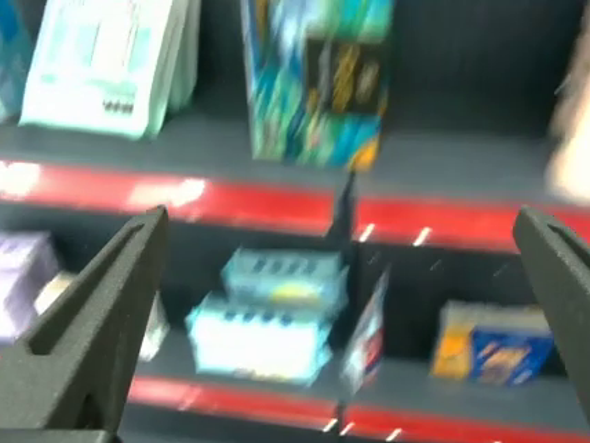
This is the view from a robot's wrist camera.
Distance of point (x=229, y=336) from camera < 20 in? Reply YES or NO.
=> NO
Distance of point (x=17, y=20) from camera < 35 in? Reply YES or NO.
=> YES
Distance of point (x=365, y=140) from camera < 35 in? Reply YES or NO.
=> YES
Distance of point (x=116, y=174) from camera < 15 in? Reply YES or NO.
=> NO
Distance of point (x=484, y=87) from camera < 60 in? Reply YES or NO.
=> YES
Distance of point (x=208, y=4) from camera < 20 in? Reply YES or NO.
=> NO
